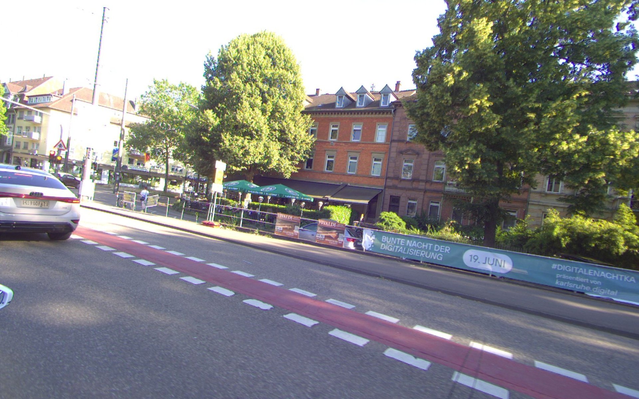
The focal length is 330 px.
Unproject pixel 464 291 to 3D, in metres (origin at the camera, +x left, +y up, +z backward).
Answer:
(-3.34, -1.87, -7.66)

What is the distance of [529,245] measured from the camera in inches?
850

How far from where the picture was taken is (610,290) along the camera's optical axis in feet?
27.0

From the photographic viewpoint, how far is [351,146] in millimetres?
35683

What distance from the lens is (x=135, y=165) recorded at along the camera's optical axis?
6477 cm

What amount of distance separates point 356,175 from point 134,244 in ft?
93.7

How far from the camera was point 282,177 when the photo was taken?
3543 centimetres

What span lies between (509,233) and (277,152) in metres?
22.1

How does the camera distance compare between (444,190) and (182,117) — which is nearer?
(444,190)

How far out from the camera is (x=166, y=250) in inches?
319

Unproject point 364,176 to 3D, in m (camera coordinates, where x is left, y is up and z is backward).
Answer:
(-4.62, 3.24, -34.76)

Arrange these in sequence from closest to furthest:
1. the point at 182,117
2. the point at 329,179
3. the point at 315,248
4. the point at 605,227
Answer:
the point at 315,248 < the point at 605,227 < the point at 329,179 < the point at 182,117

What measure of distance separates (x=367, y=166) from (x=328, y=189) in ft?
15.7

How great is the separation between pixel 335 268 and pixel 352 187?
87.4 ft

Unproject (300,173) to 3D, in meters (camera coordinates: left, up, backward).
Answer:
(2.49, 3.96, -38.87)

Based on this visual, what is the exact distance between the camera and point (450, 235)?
24.5 metres

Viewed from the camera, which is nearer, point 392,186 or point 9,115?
point 392,186

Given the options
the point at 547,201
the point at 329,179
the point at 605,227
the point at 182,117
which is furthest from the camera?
the point at 182,117

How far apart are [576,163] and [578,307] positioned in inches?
238

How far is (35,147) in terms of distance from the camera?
57.4 m

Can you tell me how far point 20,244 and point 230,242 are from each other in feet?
18.2

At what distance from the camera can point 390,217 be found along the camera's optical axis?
27.3 meters

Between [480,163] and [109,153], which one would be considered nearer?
[480,163]
